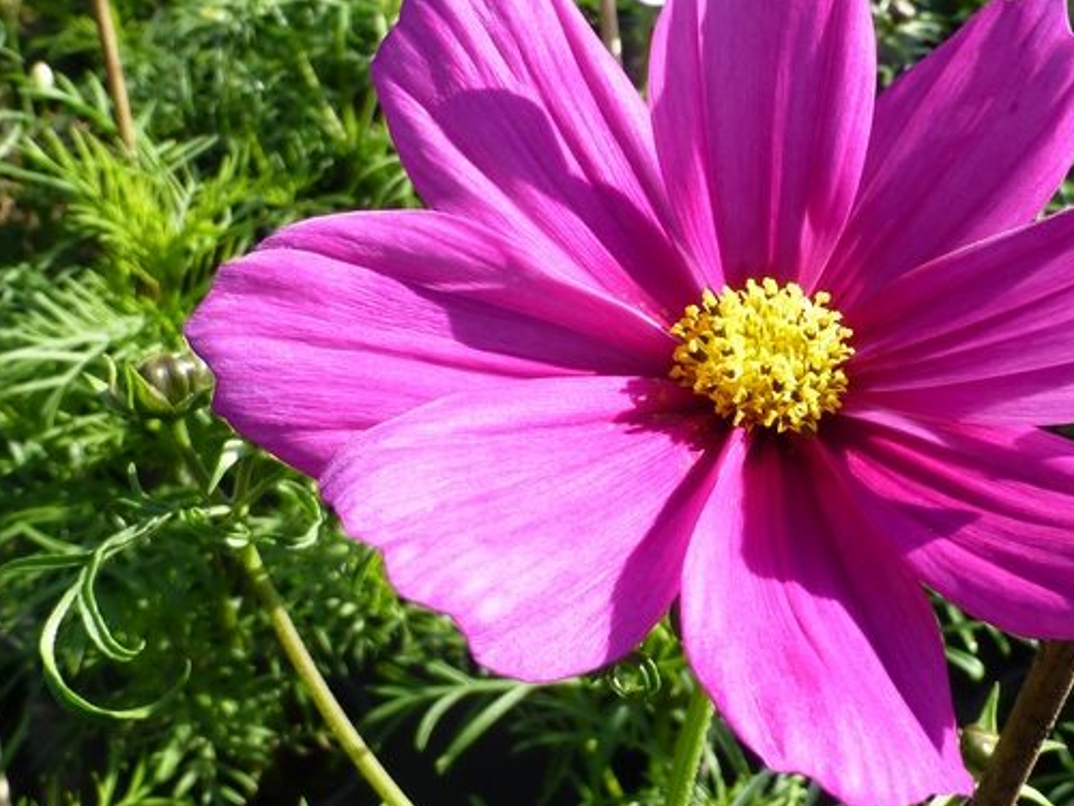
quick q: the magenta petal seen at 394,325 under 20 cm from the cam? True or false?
true
